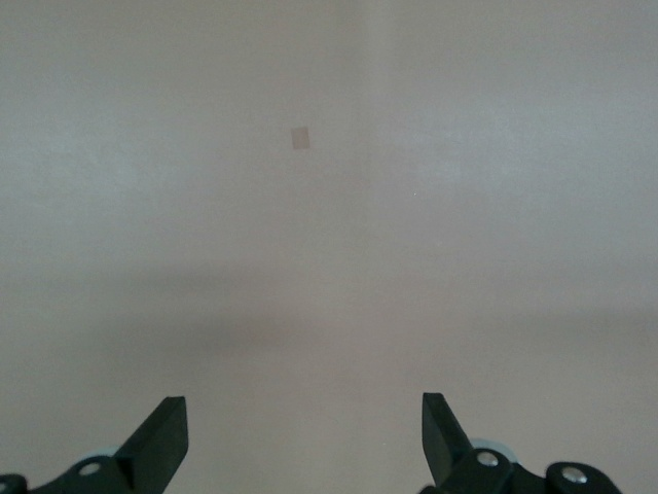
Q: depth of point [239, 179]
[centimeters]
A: It's roughly 55.7 cm from the lens.
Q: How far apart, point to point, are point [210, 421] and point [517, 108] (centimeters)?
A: Around 63.7 cm, point to point.
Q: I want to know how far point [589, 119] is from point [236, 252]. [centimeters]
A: Best guess: 52.3 cm.
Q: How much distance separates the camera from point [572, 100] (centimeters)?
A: That's 53.7 cm.
